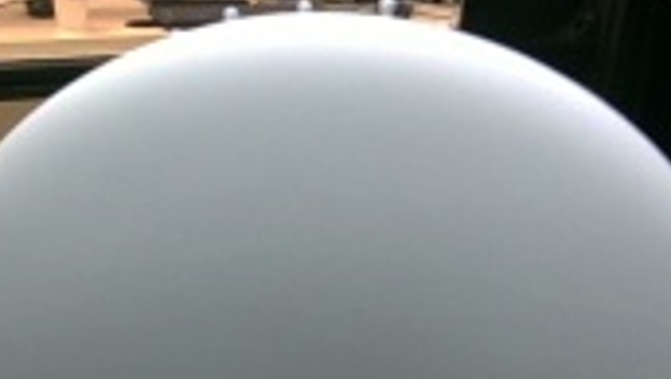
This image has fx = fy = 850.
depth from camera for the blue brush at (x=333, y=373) 0.066 meters
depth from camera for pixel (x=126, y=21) 1.574 meters
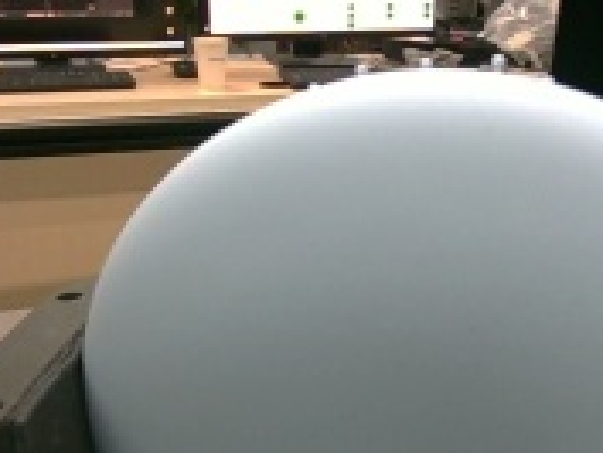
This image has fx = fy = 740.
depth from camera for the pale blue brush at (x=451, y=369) 0.065 meters
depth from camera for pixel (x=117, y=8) 1.740 meters
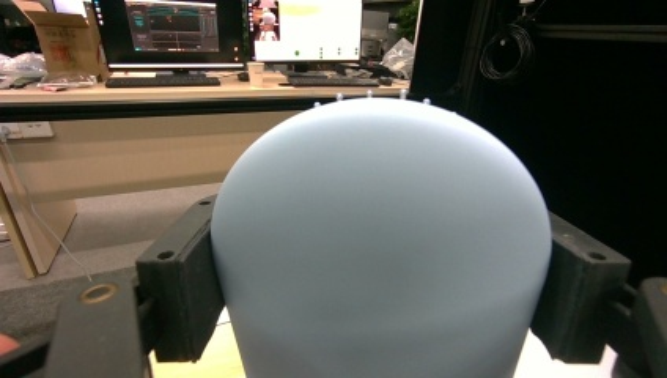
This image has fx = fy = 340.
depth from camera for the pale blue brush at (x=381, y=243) 0.066 meters
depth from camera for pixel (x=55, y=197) 1.361 meters
